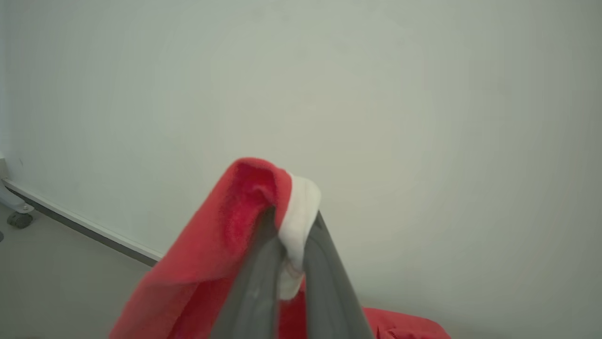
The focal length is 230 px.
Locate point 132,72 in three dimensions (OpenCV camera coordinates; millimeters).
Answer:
(-377, -260, 496)

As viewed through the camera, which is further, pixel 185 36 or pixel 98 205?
pixel 98 205

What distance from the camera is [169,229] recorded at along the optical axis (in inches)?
22.46

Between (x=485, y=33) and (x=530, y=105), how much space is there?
166 mm

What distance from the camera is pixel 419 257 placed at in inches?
21.23

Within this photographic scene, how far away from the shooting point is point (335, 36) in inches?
17.06

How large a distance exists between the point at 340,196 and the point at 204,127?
1.140ft

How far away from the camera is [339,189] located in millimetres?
507

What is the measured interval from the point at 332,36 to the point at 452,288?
0.639 metres

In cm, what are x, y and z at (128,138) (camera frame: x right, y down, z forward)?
(-41.3, -11.9, 53.5)

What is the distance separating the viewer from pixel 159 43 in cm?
47.8

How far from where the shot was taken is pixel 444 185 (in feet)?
1.594

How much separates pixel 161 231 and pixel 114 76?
1.246ft

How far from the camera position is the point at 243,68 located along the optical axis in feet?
1.558

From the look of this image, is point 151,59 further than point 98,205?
No

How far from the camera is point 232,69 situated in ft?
1.570

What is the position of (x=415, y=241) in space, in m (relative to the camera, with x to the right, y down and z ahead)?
(0.271, 0.126, 0.530)

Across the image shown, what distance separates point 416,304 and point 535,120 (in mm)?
486

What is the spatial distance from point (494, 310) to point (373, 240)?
1.216 feet

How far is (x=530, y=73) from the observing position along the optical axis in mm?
404
